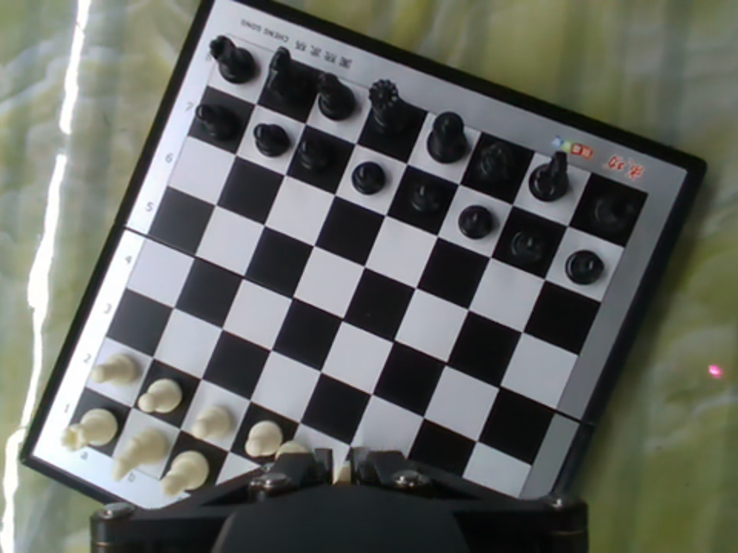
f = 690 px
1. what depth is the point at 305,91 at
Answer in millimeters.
279 mm.
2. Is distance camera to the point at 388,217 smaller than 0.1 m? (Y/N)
N.
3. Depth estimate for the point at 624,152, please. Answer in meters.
0.267 m.
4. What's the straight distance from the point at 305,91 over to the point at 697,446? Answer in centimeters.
21.0 cm.
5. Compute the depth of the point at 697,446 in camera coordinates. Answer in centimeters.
27.9 cm.
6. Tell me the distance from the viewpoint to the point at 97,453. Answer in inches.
11.3 in.
